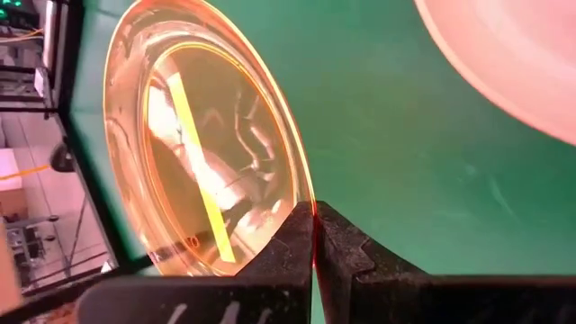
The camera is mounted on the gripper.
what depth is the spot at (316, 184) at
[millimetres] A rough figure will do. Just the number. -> 192
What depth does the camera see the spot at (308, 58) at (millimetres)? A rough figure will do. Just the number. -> 184
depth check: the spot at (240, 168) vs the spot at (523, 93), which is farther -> spot at (240, 168)
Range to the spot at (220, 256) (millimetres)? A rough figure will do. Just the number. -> 154
